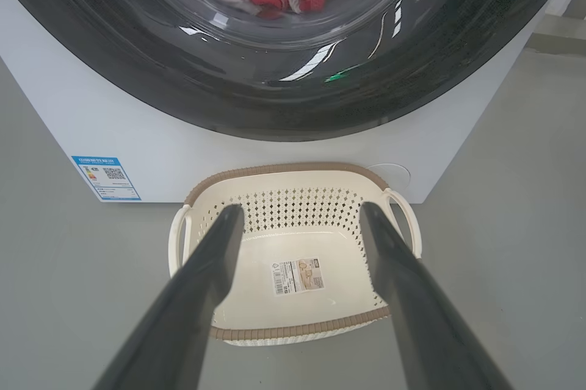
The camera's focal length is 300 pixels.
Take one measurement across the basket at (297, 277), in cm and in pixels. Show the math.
Real size ≈ 23.3 cm
Opposite edges: (287, 164), (303, 341)
Apparent size = √((303 - 287)² + (341 - 164)²) = 178 px
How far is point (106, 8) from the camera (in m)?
0.26
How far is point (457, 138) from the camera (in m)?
0.43
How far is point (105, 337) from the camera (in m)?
0.40
